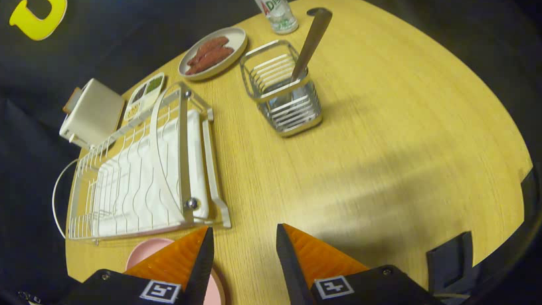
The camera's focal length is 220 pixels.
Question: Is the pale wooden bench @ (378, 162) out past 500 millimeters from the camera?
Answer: no

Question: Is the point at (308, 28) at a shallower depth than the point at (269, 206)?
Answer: no

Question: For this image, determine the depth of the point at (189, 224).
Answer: approximately 190 millimeters

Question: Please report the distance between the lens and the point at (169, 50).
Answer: approximately 585 millimeters

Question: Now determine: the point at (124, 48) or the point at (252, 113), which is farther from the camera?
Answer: the point at (124, 48)

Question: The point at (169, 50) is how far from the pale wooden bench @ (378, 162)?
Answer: approximately 702 millimeters

